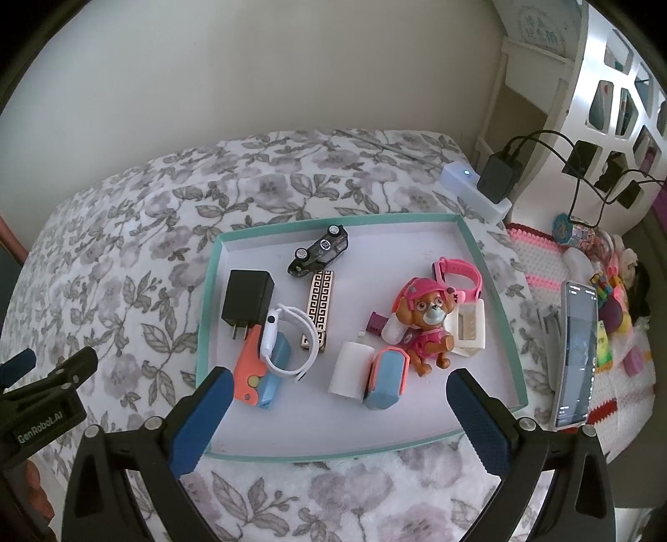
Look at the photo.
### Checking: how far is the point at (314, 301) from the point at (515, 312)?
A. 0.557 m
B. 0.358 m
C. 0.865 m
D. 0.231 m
D

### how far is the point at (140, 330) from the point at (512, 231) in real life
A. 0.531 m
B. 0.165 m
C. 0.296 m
A

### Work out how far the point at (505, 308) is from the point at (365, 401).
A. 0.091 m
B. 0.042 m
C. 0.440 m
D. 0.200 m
D

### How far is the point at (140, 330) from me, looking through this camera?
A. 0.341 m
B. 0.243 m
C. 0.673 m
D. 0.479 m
B

